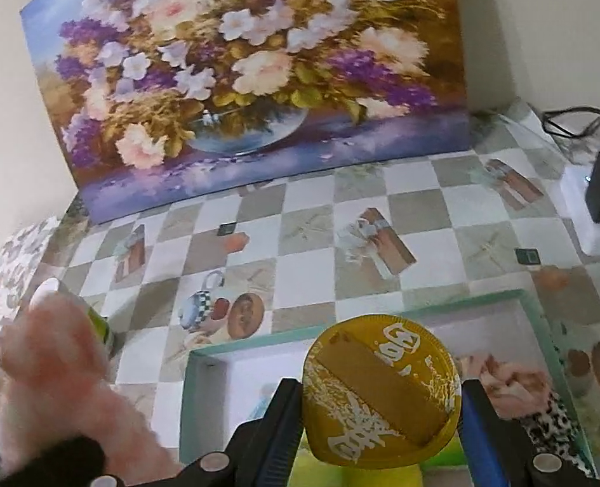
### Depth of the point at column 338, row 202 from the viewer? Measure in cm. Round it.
Roughly 45 cm

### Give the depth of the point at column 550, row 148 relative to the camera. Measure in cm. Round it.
Roughly 42 cm

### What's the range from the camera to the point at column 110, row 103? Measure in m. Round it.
Roughly 0.48 m

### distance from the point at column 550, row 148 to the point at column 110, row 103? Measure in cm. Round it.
Roughly 60 cm

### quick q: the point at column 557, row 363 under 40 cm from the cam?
Yes

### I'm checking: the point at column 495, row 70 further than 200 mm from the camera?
Yes

